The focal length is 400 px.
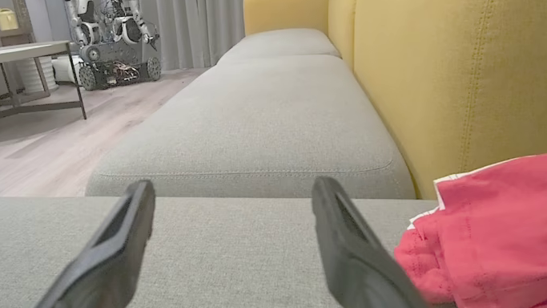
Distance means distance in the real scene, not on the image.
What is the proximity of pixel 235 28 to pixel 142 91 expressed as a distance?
46.03 inches

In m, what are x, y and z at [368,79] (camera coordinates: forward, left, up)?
(1.129, -0.258, 0.206)

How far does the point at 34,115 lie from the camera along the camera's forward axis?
244.2 centimetres

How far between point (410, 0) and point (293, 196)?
0.406 m

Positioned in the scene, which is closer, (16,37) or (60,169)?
(60,169)

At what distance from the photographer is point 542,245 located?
0.246 metres

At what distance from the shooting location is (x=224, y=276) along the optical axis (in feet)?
1.011

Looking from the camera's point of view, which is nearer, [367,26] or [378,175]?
[378,175]

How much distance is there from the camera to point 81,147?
179.1cm

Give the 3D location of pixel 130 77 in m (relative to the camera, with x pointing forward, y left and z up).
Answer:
(3.242, 1.213, 0.650)

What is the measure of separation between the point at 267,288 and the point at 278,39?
201.7cm

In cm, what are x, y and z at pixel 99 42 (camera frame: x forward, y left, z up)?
(330.2, 151.1, 97.7)

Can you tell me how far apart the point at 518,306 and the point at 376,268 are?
194 millimetres

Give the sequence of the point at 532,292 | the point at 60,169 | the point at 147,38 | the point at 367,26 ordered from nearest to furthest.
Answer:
the point at 532,292
the point at 367,26
the point at 60,169
the point at 147,38

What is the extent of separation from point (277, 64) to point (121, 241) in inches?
50.78

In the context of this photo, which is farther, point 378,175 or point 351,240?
point 378,175

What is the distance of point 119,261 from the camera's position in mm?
80

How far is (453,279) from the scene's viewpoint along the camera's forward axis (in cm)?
24.2

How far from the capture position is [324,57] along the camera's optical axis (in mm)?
1519

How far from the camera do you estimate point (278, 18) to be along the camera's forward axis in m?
2.789

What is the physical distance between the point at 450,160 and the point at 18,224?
1.831ft

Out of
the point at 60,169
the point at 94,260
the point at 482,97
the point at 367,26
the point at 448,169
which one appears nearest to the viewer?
the point at 94,260

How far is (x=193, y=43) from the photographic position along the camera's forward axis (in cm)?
371.3
